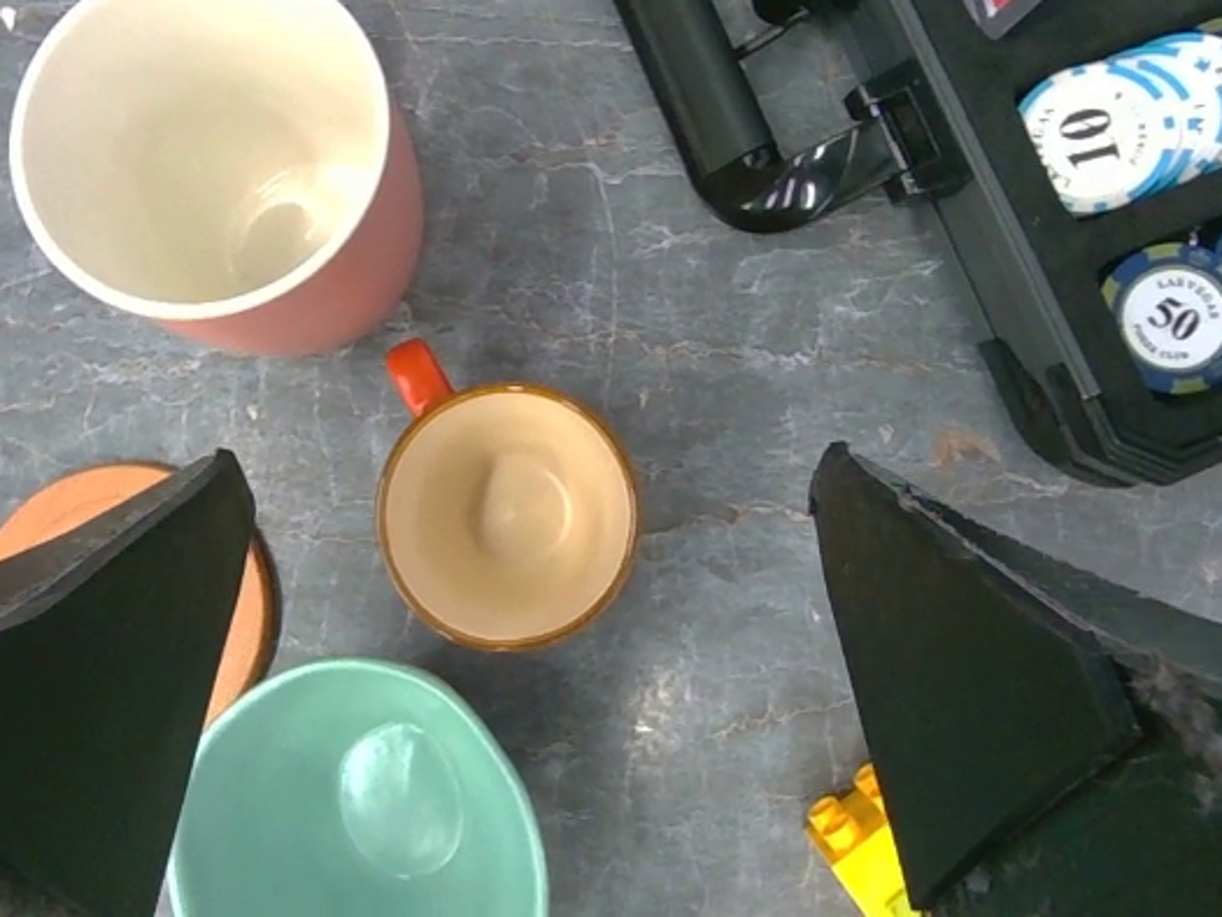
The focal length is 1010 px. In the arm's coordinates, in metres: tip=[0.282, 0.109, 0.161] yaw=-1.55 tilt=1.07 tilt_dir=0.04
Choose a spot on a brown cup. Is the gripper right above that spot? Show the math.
Brown cup: pixel (506, 510)
Where the gripper would land: (551, 510)
Error right in the image ≈ -0.013 m
Error up in the image ≈ 0.000 m
Image right, in the arm's axes = (cos(yaw), sin(yaw)) = (cos(-1.55), sin(-1.55)) = (0.021, -1.000)
Image up, in the arm's axes = (-sin(yaw), cos(yaw)) = (1.000, 0.021)
Move = error right × image right + error up × image up = -0.013 × (0.021, -1.000) + 0.000 × (1.000, 0.021) = (0.000, 0.013) m
New position = tip + move = (0.282, 0.109) + (0.000, 0.013) = (0.282, 0.122) m
Length of the move = √(0.000² + 0.013²) = 0.013 m
Lined up (within 0.02 m)? 0.013 < 0.02, so yes
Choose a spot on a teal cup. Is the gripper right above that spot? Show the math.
Teal cup: pixel (357, 806)
Where the gripper would land: (551, 510)
Error right in the image ≈ -0.056 m
Error up in the image ≈ -0.084 m
Image right, in the arm's axes = (cos(yaw), sin(yaw)) = (cos(-1.55), sin(-1.55)) = (0.021, -1.000)
Image up, in the arm's axes = (-sin(yaw), cos(yaw)) = (1.000, 0.021)
Move = error right × image right + error up × image up = -0.056 × (0.021, -1.000) + (-0.084) × (1.000, 0.021) = (-0.085, 0.054) m
New position = tip + move = (0.282, 0.109) + (-0.085, 0.054) = (0.197, 0.163) m
Length of the move = √((-0.085)² + 0.054²) = 0.101 m
Lined up (within 0.02 m)? 0.101 ≥ 0.02, so no
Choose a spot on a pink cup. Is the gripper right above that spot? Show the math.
Pink cup: pixel (212, 150)
Where the gripper would land: (551, 510)
Error right in the image ≈ -0.093 m
Error up in the image ≈ 0.099 m
Image right, in the arm's axes = (cos(yaw), sin(yaw)) = (cos(-1.55), sin(-1.55)) = (0.021, -1.000)
Image up, in the arm's axes = (-sin(yaw), cos(yaw)) = (1.000, 0.021)
Move = error right × image right + error up × image up = -0.093 × (0.021, -1.000) + 0.099 × (1.000, 0.021) = (0.097, 0.095) m
New position = tip + move = (0.282, 0.109) + (0.097, 0.095) = (0.379, 0.204) m
Length of the move = √(0.097² + 0.095²) = 0.136 m
Lined up (within 0.02 m)? 0.136 ≥ 0.02, so no
